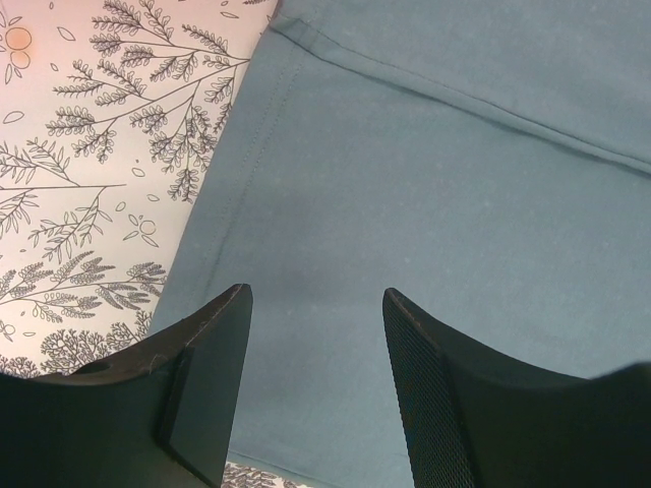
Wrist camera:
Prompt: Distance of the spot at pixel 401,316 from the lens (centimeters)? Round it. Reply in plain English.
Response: Looking through the camera, the spot at pixel 401,316 is about 12 centimeters away.

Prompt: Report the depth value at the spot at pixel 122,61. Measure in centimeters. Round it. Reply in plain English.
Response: The spot at pixel 122,61 sits 20 centimeters from the camera.

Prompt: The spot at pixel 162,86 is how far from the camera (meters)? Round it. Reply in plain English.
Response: The spot at pixel 162,86 appears at a camera distance of 0.20 meters.

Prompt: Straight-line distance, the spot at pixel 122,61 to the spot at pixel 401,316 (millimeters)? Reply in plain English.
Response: The Euclidean distance from the spot at pixel 122,61 to the spot at pixel 401,316 measures 190 millimeters.

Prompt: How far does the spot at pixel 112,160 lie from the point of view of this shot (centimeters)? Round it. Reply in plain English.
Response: From the lens, the spot at pixel 112,160 is about 21 centimeters away.

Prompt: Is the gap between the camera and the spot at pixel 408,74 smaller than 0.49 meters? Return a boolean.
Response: true

